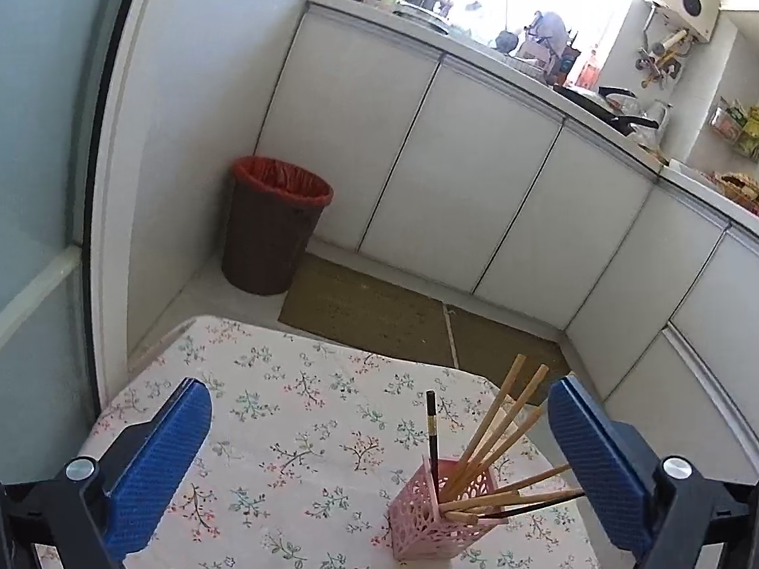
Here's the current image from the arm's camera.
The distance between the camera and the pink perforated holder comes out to 32.4 centimeters.
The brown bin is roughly 21.3 centimeters across.
